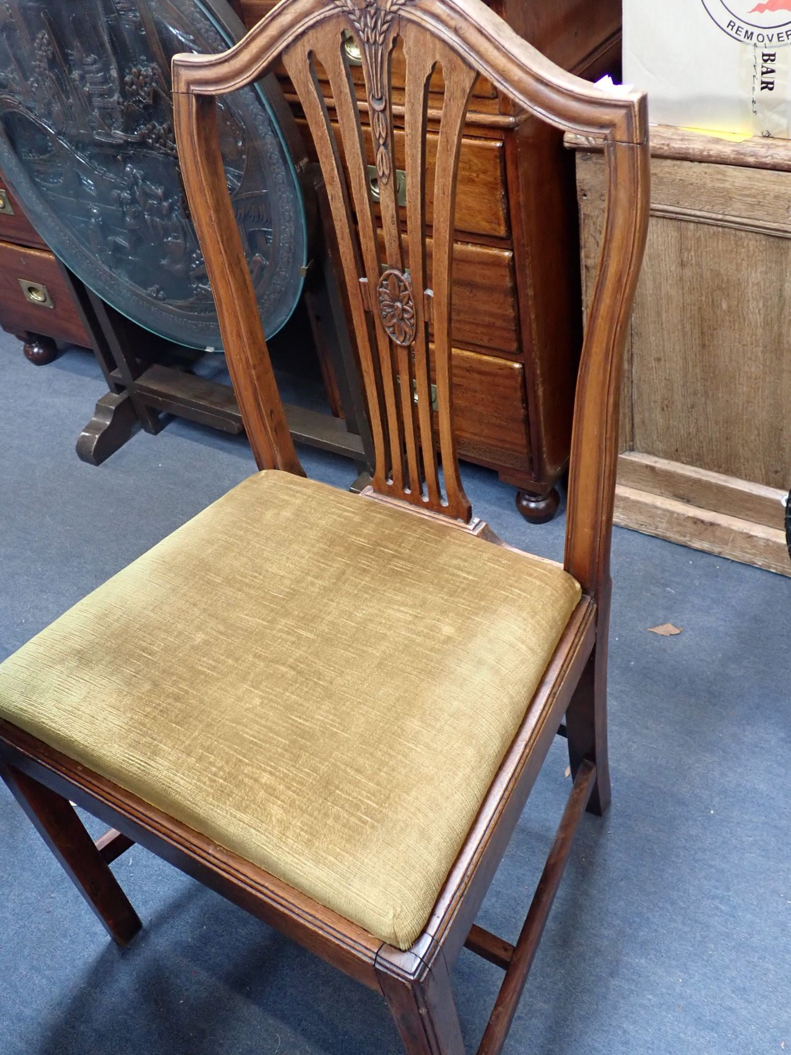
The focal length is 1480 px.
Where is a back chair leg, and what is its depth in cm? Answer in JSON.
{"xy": [590, 725], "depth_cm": 169.2}
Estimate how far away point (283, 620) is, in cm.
152.7
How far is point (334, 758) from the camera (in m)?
1.392
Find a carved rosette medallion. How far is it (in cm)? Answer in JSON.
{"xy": [397, 306], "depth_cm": 150.1}
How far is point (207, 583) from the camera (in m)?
1.583
